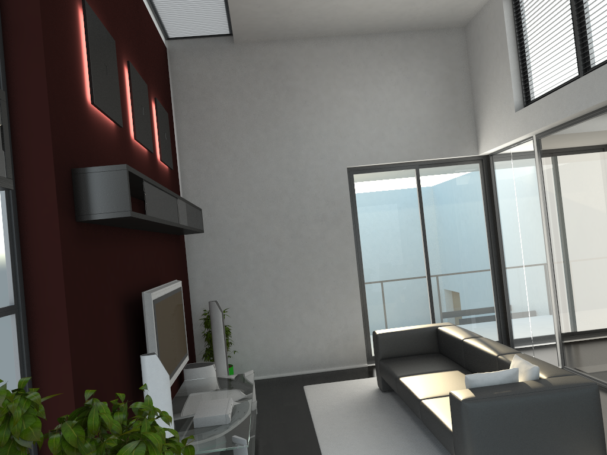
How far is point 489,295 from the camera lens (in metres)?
7.34

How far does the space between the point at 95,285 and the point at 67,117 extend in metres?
1.00

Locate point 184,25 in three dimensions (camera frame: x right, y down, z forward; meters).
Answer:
(-1.50, -2.55, 6.63)

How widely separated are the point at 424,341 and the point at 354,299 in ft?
4.85

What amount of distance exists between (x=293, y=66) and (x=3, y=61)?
4.83m

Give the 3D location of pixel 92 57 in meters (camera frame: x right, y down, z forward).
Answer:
(-1.36, -1.10, 3.39)

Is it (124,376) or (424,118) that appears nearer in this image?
(124,376)

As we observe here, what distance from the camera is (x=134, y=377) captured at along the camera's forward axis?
3843 millimetres

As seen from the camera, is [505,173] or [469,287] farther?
[469,287]

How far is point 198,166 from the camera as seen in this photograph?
699 centimetres

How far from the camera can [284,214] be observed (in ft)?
23.1

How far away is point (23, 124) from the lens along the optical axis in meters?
2.71

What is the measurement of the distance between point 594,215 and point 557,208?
0.63 meters

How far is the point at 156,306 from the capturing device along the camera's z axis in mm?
3924

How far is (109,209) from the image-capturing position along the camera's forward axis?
297 cm

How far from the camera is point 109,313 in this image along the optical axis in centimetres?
340

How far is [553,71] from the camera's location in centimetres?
549

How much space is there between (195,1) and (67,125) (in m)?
3.64

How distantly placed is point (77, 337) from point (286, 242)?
4.35 m

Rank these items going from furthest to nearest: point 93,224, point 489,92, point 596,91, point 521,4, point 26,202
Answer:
point 489,92, point 521,4, point 596,91, point 93,224, point 26,202

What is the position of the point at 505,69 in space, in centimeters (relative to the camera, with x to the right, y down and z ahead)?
(241, -189, 628)

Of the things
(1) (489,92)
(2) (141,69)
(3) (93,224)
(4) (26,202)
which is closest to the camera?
(4) (26,202)

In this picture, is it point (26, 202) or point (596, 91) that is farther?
point (596, 91)
